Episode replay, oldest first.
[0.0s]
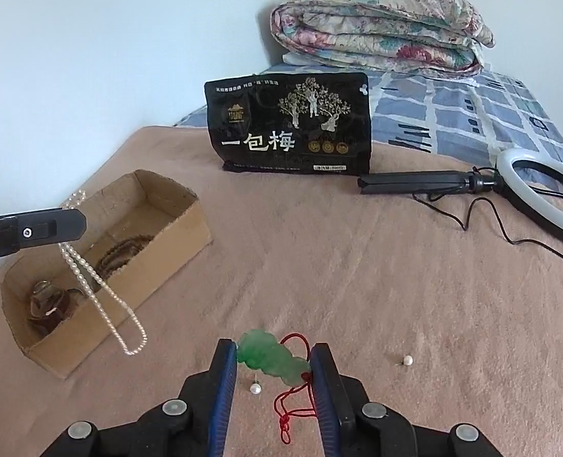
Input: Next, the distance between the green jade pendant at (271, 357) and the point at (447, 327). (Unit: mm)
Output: about 215 millimeters
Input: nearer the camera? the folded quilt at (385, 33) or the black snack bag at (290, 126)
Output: the black snack bag
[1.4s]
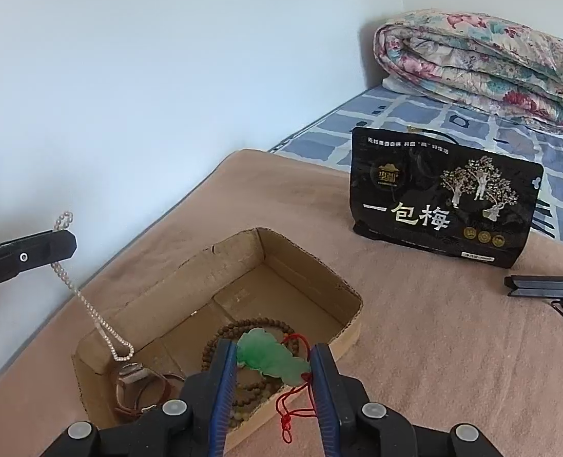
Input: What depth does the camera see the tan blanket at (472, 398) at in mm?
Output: about 230 millimeters
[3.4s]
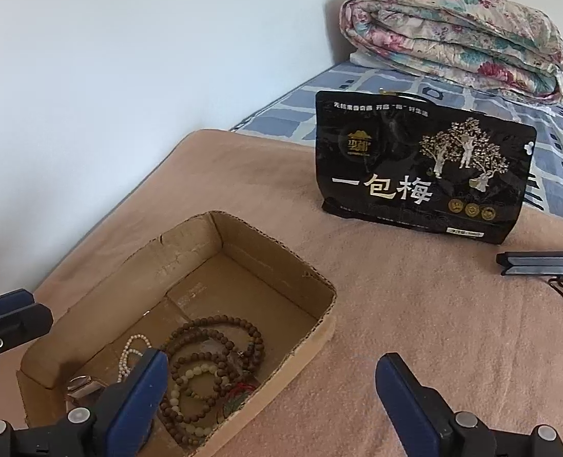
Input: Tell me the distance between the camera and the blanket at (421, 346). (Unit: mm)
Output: about 245 millimeters
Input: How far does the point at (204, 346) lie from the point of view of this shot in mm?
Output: about 262 millimeters
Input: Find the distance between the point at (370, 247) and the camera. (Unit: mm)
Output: about 336 millimeters
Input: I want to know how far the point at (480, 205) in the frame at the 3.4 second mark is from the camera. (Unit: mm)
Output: about 288 millimeters
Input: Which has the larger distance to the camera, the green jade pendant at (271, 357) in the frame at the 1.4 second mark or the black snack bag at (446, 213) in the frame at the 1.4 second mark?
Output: the black snack bag
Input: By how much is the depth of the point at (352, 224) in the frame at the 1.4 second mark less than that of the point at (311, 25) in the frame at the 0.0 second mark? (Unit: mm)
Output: 475 millimeters
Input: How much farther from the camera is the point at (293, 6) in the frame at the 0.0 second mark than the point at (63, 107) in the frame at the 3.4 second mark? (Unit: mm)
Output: 542 millimeters
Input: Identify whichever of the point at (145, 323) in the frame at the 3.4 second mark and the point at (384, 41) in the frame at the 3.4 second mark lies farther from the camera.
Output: the point at (384, 41) in the frame at the 3.4 second mark
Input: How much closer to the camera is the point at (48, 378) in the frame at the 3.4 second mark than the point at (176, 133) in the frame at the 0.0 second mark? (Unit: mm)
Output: 413 millimeters
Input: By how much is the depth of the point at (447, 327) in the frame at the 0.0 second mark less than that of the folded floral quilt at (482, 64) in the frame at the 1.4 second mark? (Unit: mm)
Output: 463 millimeters
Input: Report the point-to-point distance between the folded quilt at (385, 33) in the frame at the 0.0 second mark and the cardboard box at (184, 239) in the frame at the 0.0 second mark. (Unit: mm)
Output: about 946 millimeters
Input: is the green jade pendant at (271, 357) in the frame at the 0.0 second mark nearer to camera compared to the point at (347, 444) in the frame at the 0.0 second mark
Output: no
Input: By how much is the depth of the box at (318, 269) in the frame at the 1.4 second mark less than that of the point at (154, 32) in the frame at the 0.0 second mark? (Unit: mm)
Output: 305 millimeters
